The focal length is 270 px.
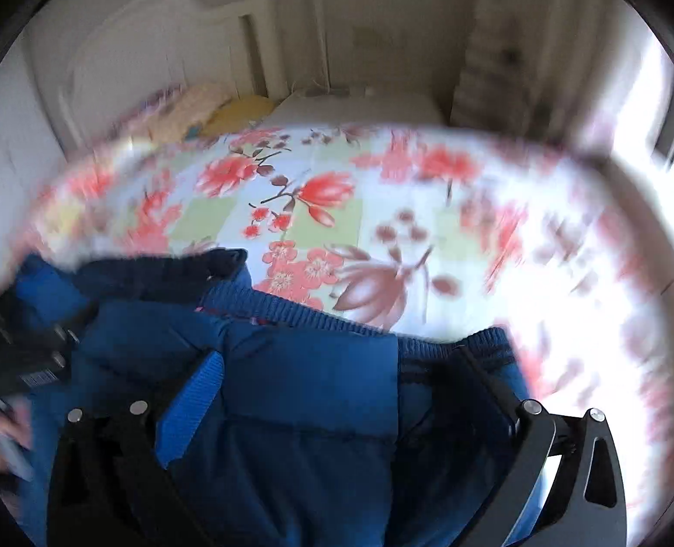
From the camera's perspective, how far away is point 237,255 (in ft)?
0.532

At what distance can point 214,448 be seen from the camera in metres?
0.088

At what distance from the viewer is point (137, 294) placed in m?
0.153

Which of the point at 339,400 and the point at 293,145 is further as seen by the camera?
the point at 293,145

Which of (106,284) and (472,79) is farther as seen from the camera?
(472,79)

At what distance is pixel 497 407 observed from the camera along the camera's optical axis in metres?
0.068

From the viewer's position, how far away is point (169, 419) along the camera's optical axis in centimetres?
6.1

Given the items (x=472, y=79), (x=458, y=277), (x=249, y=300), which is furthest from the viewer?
(x=472, y=79)

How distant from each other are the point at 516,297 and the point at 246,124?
82.8 centimetres

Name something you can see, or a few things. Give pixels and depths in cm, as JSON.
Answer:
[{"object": "jacket", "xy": [300, 381], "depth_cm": 10.8}]

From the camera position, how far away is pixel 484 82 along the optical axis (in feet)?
1.538

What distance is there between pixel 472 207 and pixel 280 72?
3.033 feet

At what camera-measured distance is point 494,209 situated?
0.194 meters

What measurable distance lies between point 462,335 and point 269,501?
13.0 centimetres

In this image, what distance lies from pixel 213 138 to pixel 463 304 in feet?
1.216

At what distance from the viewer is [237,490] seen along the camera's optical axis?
7.5 centimetres

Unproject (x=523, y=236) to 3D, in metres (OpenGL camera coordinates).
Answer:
(0.150, 0.030, -0.176)

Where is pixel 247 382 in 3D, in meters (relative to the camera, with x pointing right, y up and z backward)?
(-0.040, -0.049, -0.108)
